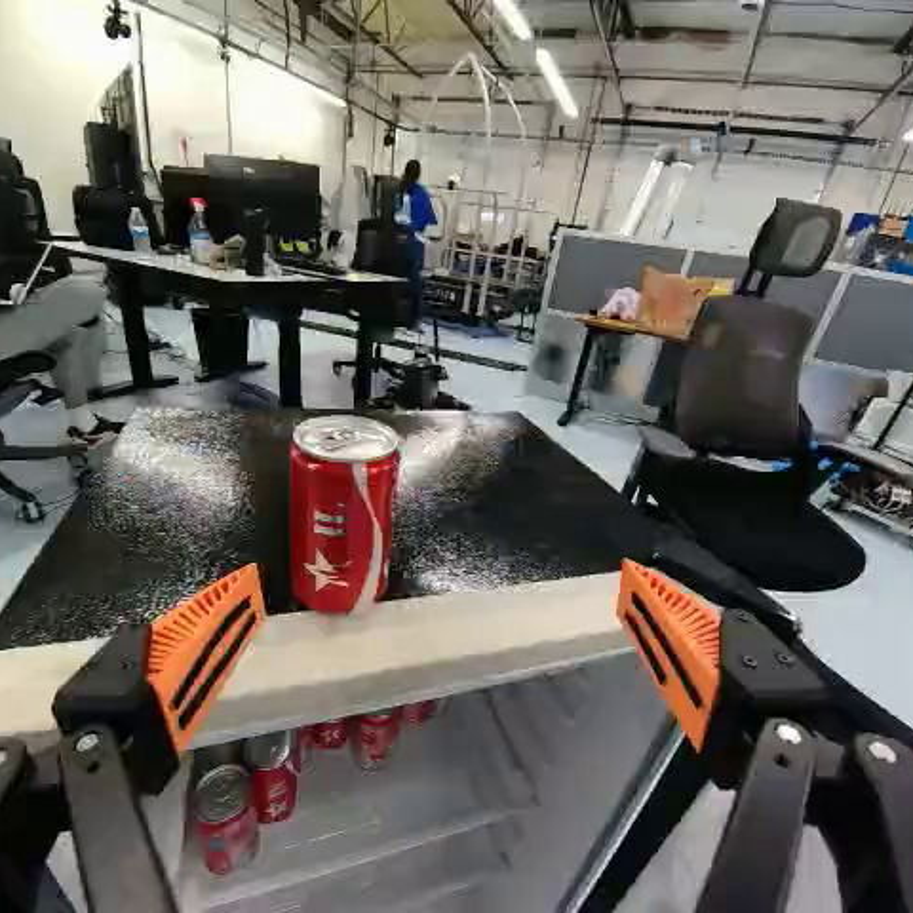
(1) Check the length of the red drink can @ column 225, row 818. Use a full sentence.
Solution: Based on the photo, the length of the red drink can @ column 225, row 818 is estimated at 3.9 in.
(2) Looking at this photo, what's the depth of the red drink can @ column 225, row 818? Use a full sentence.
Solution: The image puts the red drink can @ column 225, row 818 at a depth of 16.5 in.
